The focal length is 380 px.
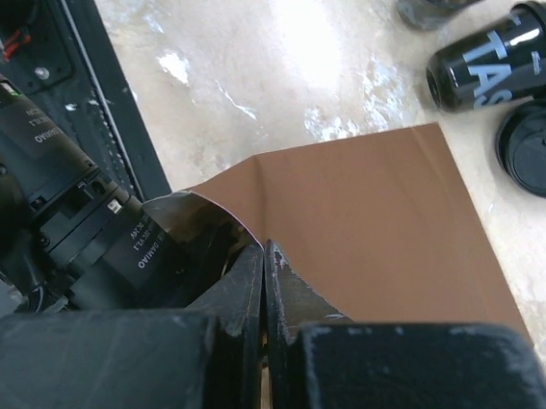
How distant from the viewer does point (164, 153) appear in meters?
0.445

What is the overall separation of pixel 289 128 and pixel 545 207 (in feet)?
0.948

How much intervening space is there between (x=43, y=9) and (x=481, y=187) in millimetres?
542

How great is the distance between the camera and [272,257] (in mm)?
122

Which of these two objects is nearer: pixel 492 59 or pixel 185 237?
pixel 185 237

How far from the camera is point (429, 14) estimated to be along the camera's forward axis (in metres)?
0.352

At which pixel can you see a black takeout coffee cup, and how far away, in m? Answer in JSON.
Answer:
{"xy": [496, 58], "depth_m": 0.333}

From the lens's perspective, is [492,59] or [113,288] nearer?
[113,288]

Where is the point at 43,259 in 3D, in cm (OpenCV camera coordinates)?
(-8.3, 2.0, 13.4)

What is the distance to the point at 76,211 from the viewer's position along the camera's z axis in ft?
0.456

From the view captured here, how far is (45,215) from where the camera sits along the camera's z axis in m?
0.133

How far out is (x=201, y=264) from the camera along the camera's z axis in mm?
168

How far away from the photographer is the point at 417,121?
0.414m

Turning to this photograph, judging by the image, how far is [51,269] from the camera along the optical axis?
0.136m

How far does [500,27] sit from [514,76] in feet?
0.152

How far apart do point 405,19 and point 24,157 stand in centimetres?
38.6

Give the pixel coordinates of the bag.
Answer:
(376,217)

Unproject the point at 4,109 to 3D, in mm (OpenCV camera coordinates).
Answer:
(-99, -35, 136)

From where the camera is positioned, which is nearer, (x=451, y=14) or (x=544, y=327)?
(x=451, y=14)
